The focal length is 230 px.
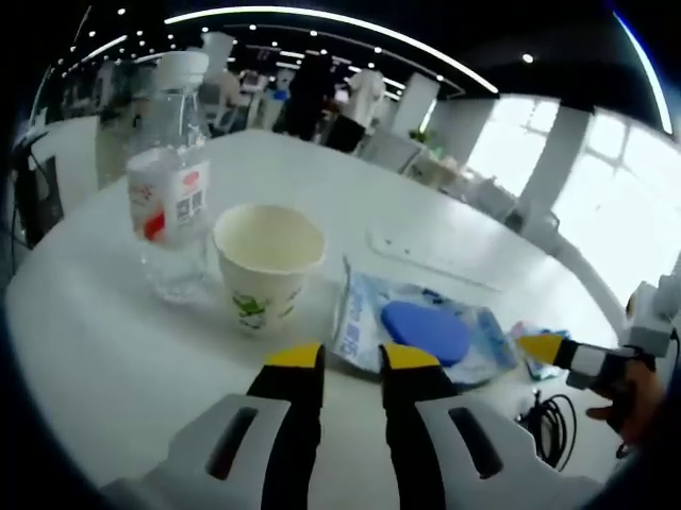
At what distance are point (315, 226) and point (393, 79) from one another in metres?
6.09

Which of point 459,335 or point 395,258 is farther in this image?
point 395,258

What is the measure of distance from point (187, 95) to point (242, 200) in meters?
0.23

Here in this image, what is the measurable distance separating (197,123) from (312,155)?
574 millimetres

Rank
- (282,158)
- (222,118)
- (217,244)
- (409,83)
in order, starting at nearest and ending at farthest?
1. (217,244)
2. (282,158)
3. (222,118)
4. (409,83)

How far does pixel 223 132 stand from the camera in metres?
2.13

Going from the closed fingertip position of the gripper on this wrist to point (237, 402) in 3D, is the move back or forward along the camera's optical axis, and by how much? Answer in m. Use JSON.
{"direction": "back", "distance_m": 0.068}

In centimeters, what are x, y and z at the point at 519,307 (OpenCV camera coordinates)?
(32.7, 11.2, 33.0)

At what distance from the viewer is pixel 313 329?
17.6 cm

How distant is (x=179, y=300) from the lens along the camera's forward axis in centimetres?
14.4

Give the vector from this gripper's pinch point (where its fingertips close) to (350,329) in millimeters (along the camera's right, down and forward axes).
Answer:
(4, 12, 41)

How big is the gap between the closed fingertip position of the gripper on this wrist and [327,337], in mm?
58

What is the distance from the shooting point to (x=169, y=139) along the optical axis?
0.261 ft

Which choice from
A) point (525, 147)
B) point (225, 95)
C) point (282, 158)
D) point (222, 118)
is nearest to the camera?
point (282, 158)

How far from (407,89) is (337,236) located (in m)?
5.58

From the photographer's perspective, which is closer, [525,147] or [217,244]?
[217,244]

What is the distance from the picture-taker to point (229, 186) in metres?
0.32

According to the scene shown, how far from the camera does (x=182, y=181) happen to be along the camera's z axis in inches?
3.78

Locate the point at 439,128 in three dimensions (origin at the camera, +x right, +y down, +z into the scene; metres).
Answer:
(2.387, -3.179, 4.972)

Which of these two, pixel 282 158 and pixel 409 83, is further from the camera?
pixel 409 83

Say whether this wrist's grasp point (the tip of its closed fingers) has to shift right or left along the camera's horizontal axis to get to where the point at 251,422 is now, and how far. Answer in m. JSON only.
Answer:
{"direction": "left", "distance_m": 0.029}

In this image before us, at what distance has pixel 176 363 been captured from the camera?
10.5 cm

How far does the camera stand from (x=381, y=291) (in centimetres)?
23.2

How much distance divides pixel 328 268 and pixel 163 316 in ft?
0.57

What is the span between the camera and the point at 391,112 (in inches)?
185.63

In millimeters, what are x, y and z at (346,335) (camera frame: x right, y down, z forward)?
(-2, 64, 159)

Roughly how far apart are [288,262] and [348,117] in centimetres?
236.4
